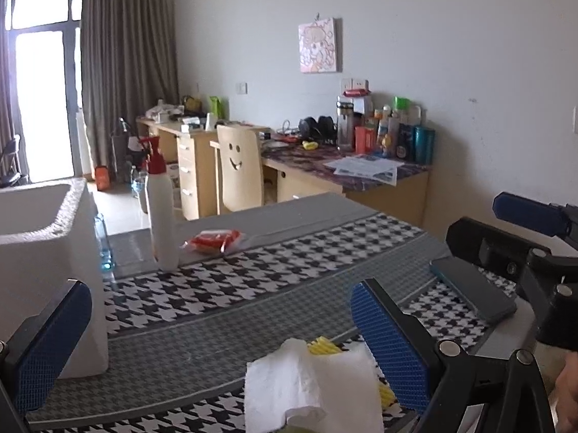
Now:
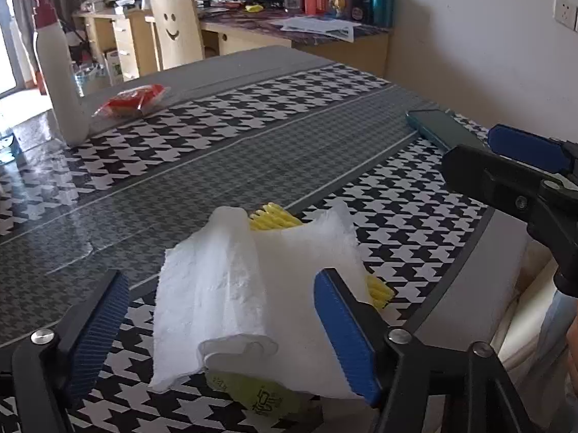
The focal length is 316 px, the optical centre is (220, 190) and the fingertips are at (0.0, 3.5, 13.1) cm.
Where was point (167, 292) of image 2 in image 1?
[252, 388]
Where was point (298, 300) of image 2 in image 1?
[335, 394]
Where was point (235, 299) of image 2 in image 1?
[304, 391]
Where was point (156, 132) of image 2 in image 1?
[235, 272]
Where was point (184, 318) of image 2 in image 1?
[267, 402]
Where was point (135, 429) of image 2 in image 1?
out of view
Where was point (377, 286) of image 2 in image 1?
[386, 391]
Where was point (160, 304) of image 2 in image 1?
[248, 395]
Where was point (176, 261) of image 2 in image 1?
[257, 370]
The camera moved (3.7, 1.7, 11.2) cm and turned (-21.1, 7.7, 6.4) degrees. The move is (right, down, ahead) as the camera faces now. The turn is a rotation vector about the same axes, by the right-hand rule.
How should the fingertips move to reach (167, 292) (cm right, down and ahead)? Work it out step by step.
In image 1: (252, 388)
Lens distortion: too large to triangulate
Depth ≈ 16.9 cm
Right of the camera ≈ -3.0 cm
Down from the camera ≈ 5.8 cm
From the fingertips = (right, down, depth) - fingertips = (-3.0, 5.8, 16.9) - (0.0, 3.5, 13.1) = (-3.0, 2.3, 3.8) cm
Would closing now pinch that exact spot? no
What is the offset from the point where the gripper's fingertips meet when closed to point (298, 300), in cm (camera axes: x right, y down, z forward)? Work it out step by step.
In image 1: (335, 394)
Lens distortion: too large to triangulate
Depth ≈ 14.3 cm
Right of the camera ≈ 3.8 cm
Down from the camera ≈ 5.4 cm
From the fingertips = (right, down, depth) - fingertips = (3.8, 5.4, 14.3) - (0.0, 3.5, 13.1) = (3.8, 1.9, 1.2) cm
Would closing now pinch that exact spot? no
